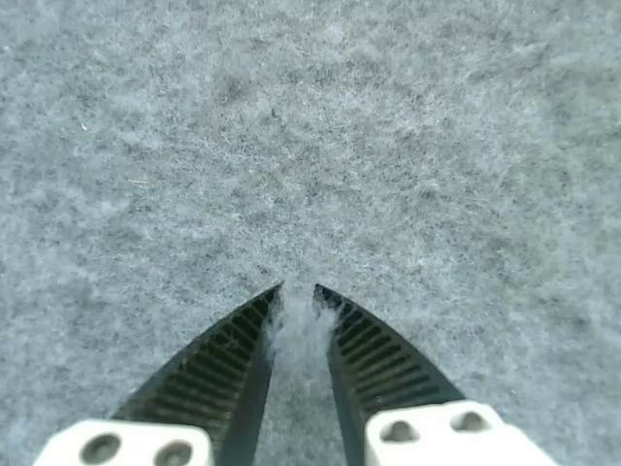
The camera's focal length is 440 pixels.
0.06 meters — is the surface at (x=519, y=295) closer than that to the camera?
Nope.
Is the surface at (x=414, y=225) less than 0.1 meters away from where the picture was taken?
Nope.
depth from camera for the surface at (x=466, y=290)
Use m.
0.138 meters.
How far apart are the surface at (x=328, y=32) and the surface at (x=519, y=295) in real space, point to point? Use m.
0.106 meters.
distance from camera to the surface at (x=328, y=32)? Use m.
0.149 meters.
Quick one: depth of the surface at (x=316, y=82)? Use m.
0.148 meters.
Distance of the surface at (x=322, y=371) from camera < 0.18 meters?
Yep.
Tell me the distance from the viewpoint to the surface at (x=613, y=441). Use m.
0.132 meters.
